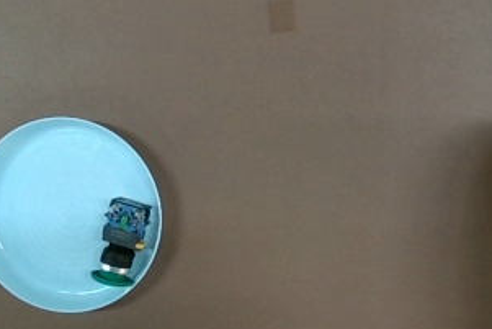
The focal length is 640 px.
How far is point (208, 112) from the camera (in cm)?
59.2
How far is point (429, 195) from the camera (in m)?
0.59
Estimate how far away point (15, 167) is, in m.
0.60
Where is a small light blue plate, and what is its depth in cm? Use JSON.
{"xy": [51, 175], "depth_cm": 60.3}
